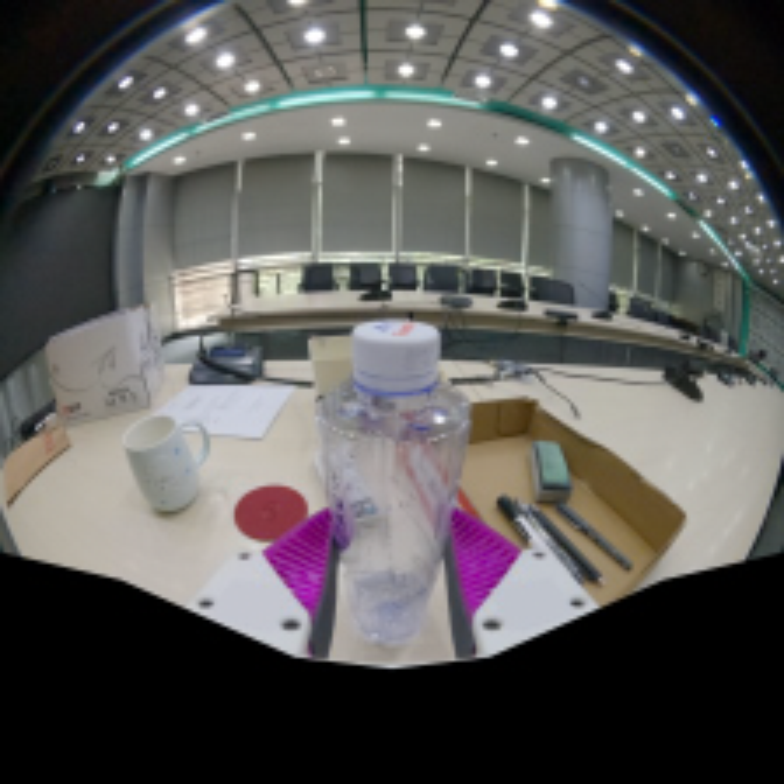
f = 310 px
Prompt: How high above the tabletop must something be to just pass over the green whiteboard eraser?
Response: 3.8 cm.

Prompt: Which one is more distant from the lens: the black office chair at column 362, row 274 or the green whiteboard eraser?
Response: The black office chair.

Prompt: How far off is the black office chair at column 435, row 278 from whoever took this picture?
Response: 461.0 cm.

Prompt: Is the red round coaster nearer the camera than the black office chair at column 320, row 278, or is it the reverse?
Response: The red round coaster.

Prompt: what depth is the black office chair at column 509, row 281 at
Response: 526.5 cm.

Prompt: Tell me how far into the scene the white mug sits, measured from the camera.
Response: 25.6 cm.

